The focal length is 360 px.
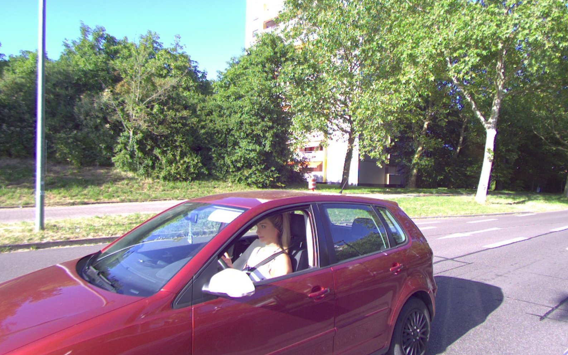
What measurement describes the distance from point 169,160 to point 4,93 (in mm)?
9931

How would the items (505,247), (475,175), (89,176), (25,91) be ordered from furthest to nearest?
(475,175)
(25,91)
(89,176)
(505,247)

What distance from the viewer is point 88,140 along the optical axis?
1908cm

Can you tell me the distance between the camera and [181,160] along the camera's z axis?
20.2 m

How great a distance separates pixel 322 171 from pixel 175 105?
28.6 m

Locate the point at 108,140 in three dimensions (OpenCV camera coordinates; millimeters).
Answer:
(-9593, -1937, 19368)

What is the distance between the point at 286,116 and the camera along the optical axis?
2880 cm

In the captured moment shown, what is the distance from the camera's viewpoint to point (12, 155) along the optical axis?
57.8ft

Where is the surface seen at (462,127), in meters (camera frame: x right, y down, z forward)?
(20.15, -5.49, 40.61)

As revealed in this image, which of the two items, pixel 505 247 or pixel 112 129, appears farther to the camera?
pixel 112 129

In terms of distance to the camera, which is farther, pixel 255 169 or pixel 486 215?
pixel 255 169

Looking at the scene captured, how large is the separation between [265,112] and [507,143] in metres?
34.6

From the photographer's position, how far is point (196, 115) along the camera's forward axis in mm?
22248

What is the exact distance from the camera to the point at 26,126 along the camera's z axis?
18220 mm

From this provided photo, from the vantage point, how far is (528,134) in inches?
1866

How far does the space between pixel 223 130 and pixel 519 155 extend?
119ft

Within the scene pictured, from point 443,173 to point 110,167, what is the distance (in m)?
32.9

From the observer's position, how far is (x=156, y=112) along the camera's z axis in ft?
68.9

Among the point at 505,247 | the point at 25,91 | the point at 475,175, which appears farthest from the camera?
the point at 475,175

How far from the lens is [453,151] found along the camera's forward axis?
41.0 metres

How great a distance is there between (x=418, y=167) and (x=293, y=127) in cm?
1937

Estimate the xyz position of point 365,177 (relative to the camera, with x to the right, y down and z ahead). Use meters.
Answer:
(10.51, 0.04, 46.08)

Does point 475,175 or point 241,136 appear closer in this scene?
point 241,136
